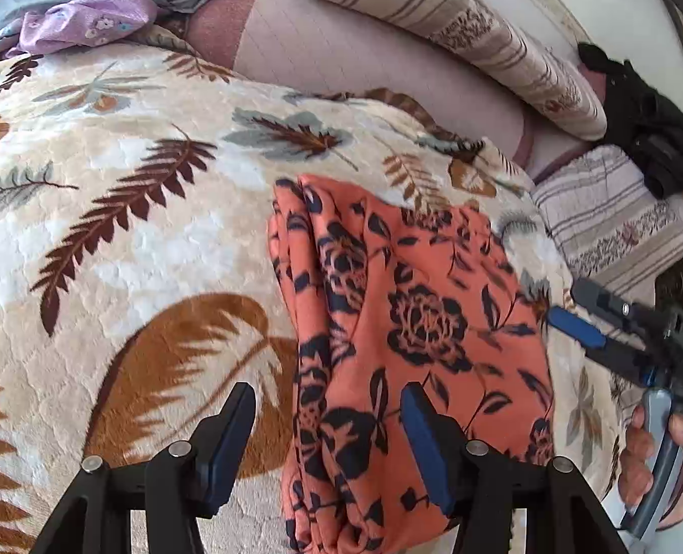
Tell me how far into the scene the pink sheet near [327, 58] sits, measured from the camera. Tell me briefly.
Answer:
Maybe 42 centimetres.
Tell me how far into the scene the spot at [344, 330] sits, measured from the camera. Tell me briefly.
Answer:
Maybe 15 centimetres.
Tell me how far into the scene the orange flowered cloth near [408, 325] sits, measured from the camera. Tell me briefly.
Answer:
Maybe 18 centimetres.
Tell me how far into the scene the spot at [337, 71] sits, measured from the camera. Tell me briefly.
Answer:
Maybe 43 centimetres.
